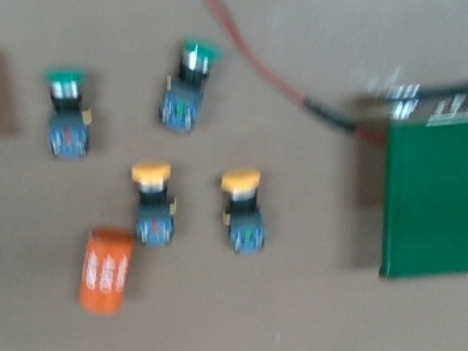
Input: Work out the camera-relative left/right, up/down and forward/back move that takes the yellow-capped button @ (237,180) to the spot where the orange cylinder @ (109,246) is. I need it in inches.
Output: left: 5.0, down: 2.5, forward: 0.3
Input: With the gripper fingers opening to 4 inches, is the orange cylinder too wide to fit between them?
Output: no
